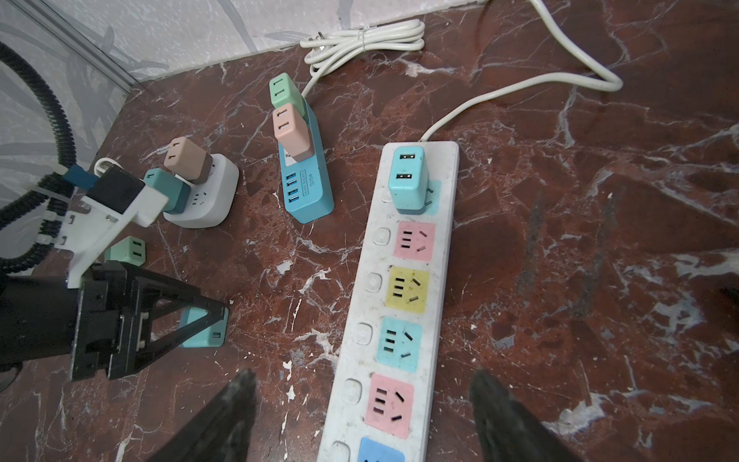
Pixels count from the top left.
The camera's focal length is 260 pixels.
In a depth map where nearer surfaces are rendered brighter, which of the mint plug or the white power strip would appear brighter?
the white power strip
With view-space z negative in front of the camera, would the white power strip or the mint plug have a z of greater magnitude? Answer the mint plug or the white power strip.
the mint plug
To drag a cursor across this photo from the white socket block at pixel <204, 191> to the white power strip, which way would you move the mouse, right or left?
right
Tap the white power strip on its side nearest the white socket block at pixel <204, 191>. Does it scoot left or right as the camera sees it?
right
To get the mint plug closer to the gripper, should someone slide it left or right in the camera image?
right
